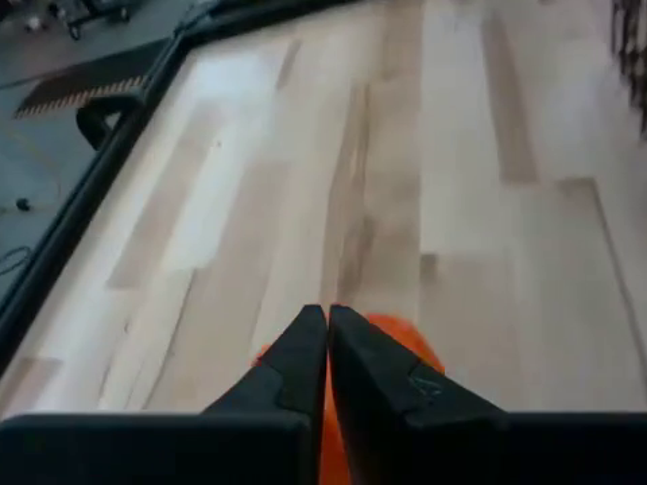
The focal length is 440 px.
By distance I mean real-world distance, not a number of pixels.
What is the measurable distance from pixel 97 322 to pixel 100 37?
4.023m

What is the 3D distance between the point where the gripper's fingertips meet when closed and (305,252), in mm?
157

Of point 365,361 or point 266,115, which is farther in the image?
point 266,115

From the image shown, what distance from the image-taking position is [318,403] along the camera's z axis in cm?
6.3

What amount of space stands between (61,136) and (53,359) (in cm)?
280.6

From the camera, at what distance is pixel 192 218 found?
0.317 m

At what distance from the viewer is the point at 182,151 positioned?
378 millimetres

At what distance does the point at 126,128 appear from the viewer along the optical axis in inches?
16.03

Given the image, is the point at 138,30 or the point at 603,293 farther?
the point at 138,30

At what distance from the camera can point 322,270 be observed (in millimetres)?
254

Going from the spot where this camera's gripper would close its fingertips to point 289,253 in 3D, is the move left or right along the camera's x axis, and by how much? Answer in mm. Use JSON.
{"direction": "left", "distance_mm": 22}

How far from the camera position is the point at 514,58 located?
0.321 metres

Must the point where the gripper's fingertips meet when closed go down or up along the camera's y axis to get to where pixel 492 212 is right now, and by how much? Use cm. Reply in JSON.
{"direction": "up", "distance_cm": 3.7}

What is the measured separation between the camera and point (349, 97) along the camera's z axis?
13.86 inches

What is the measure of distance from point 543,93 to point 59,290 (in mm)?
364

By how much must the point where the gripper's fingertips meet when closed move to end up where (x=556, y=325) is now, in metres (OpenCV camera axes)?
(0.100, 0.016, 0.088)

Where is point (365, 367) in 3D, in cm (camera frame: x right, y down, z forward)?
(0.7, 2.1, 7.3)

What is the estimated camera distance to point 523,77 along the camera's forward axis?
30.5cm

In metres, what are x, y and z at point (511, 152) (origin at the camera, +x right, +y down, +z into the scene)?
(0.110, -0.053, 0.267)

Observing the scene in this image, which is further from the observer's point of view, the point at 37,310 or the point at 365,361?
the point at 37,310

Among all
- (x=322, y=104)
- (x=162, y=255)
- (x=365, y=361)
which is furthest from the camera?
(x=322, y=104)

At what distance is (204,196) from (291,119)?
0.317 ft

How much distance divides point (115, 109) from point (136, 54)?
3.049 m

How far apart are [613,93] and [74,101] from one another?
3294 millimetres

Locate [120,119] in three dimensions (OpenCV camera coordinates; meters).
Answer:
(-0.202, -0.123, 0.419)

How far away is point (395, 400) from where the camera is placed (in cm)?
6.2

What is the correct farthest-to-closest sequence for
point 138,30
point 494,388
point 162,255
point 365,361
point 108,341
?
point 138,30 > point 162,255 > point 108,341 > point 494,388 > point 365,361
